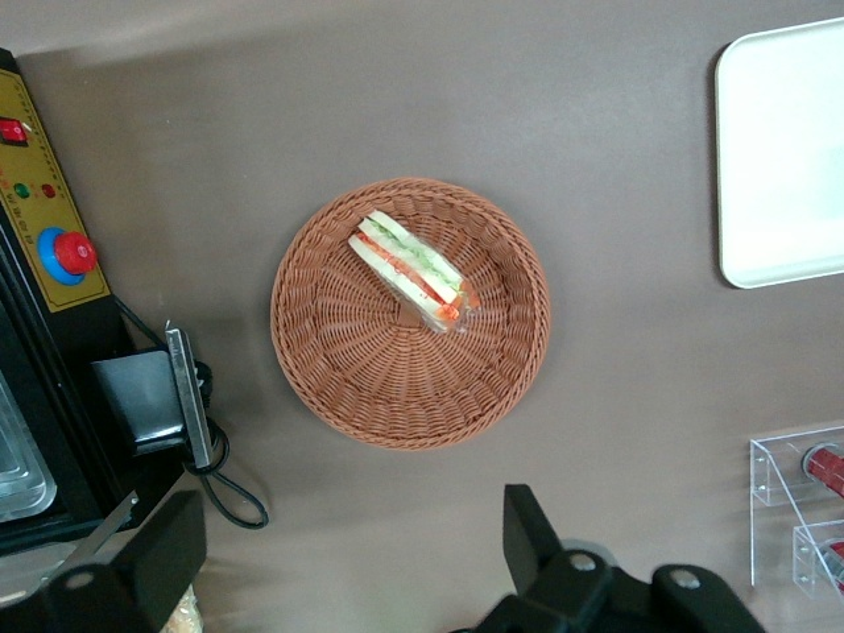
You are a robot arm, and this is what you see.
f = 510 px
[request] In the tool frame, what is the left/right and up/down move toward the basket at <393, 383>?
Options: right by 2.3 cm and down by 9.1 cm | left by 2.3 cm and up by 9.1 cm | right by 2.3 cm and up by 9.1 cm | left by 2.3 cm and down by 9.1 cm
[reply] left by 2.3 cm and down by 9.1 cm
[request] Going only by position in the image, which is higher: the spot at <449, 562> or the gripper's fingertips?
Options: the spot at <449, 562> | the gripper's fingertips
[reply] the gripper's fingertips
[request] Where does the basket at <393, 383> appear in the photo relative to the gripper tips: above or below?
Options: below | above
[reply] above
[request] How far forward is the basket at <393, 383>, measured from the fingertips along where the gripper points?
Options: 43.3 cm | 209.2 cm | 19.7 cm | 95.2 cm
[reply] 43.3 cm
